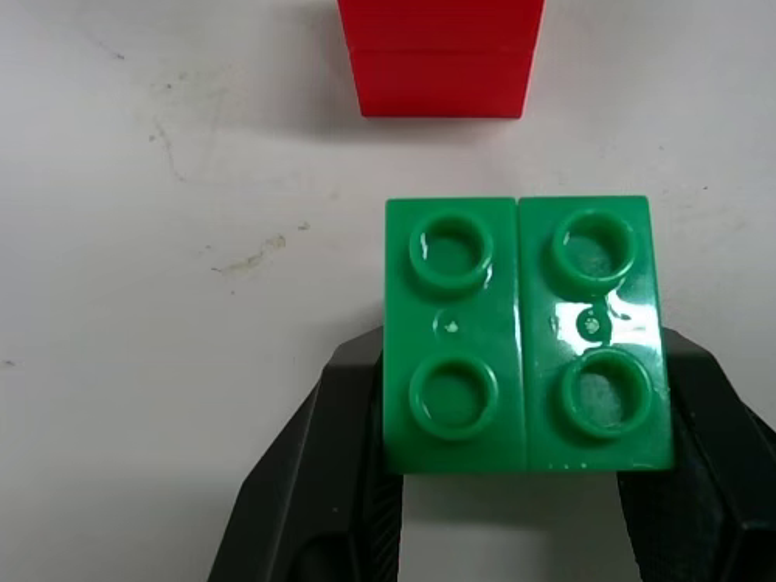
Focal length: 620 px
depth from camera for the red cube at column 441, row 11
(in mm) About 91 millimetres.
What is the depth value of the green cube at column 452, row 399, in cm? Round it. Around 7 centimetres.
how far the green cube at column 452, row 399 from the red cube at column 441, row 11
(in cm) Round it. 6 centimetres
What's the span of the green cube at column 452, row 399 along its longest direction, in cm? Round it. Somewhere around 3 centimetres.
